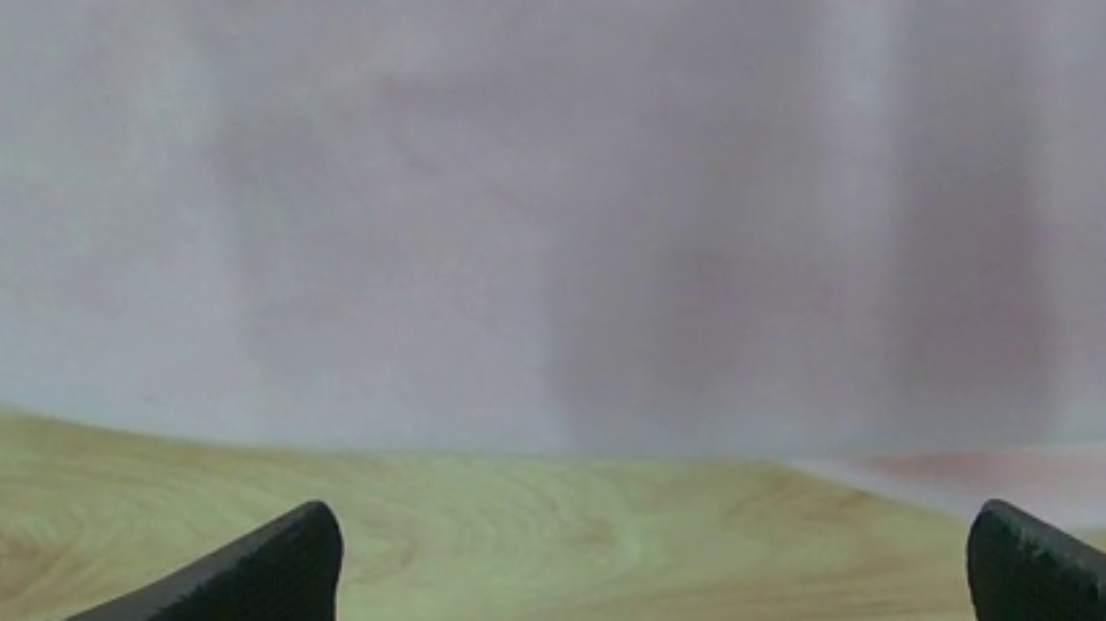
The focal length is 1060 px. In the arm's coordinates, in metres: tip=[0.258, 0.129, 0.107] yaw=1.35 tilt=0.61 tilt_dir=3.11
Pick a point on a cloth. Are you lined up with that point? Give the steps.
Cloth: at (941, 131)
Spot straight below the gripper: (711, 391)
Gap right in the image ≈ 0.047 m
Gap up in the image ≈ 0.055 m
Image right, in the arm's axes = (cos(yaw), sin(yaw)) = (cos(1.35), sin(1.35)) = (0.219, 0.976)
Image up, in the arm's axes = (-sin(yaw), cos(yaw)) = (-0.976, 0.219)
Move = gap right × image right + gap up × image up = 0.047 × (0.219, 0.976) + 0.055 × (-0.976, 0.219) = (-0.043, 0.058) m
Target = tip + move = (0.258, 0.129) + (-0.043, 0.058) = (0.215, 0.187) m
Length of the move = √((-0.043)² + 0.058²) = 0.072 m
Lined up (within 0.02 m)? 0.072 ≥ 0.02, so no
